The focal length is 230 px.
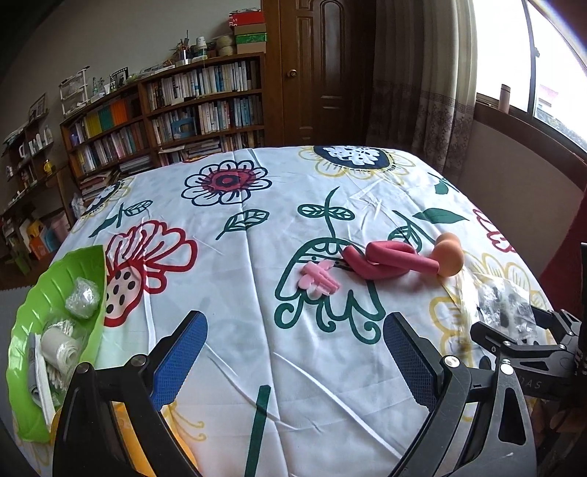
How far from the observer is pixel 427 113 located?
999mm

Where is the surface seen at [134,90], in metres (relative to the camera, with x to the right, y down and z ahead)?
(-1.073, -1.062, 0.932)

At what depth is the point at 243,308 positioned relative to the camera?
183 millimetres

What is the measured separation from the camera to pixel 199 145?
131.8 cm

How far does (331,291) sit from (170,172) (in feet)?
1.284

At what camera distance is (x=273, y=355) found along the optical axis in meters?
0.155

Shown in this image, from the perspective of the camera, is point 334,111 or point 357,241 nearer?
point 357,241

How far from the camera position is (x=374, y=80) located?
1198 millimetres

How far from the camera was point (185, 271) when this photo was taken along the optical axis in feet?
0.688

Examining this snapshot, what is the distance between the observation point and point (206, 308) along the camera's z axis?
7.18 inches

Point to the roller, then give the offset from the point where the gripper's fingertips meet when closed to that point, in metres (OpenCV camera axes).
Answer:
[385, 262], offset (0.084, -0.022, 0.065)

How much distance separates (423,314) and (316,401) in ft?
0.396

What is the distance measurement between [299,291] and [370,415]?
0.395 feet

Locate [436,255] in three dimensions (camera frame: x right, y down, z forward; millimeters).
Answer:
(145, 7, 196)

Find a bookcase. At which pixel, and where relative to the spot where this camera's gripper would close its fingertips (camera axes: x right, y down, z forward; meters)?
[165, 117], offset (-0.864, -0.913, 1.013)

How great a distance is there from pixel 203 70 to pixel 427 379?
1.629 meters

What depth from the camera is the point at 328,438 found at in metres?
0.109

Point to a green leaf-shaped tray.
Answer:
(48, 304)

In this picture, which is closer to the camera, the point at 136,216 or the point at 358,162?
the point at 136,216

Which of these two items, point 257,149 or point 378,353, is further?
point 257,149
